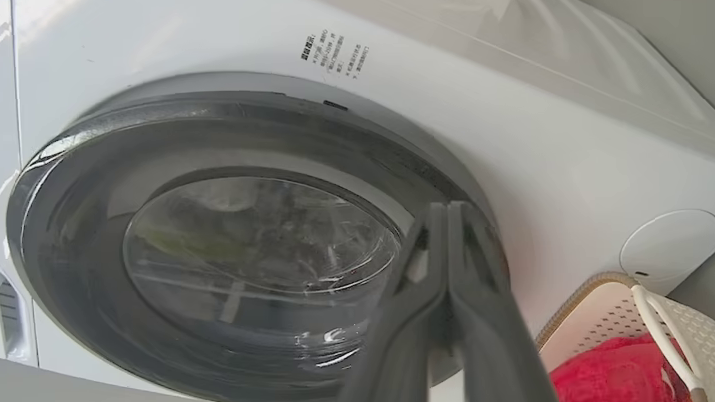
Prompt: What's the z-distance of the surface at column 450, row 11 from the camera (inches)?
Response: 14.8

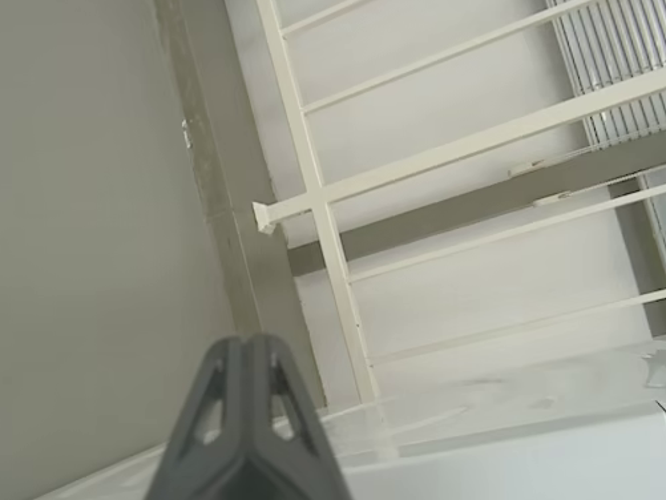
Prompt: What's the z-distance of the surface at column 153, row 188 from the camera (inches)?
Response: 44.5

